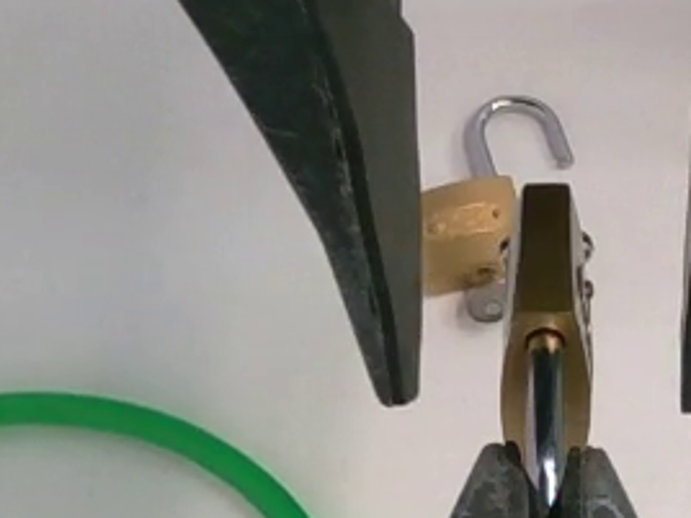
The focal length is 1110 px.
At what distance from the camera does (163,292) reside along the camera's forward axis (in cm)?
47.0

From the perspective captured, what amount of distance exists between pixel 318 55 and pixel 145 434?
0.303m

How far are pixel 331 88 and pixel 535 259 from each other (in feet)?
0.119

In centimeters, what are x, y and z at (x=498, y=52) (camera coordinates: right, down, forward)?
(6.9, -9.1, 49.3)

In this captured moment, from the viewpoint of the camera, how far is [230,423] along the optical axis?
43.5cm

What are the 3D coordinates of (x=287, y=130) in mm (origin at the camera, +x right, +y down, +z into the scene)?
(-7, -18, 163)

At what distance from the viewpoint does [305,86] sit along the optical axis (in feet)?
0.514

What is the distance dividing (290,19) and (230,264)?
1.066 ft

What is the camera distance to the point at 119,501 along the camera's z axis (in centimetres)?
42.9

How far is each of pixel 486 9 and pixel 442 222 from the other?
12.4cm

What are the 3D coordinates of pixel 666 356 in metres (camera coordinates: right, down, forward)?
(0.123, 0.037, 0.409)

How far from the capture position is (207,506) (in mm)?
421

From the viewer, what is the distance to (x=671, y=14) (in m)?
0.485

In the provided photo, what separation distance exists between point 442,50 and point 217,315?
0.154 m

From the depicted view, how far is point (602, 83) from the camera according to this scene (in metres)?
0.475

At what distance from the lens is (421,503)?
1.323 ft

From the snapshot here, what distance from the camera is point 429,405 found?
0.420m

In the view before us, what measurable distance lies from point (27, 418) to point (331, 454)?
0.117 meters
